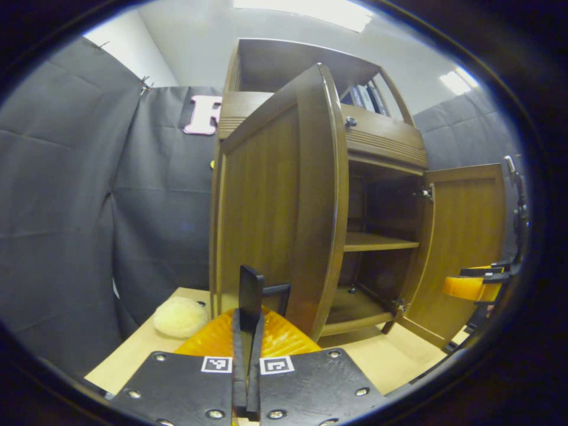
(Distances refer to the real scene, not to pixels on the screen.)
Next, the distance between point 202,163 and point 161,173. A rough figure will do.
19 centimetres
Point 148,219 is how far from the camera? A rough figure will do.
68 centimetres
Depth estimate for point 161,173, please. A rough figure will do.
69 centimetres
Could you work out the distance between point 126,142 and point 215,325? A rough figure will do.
104 centimetres
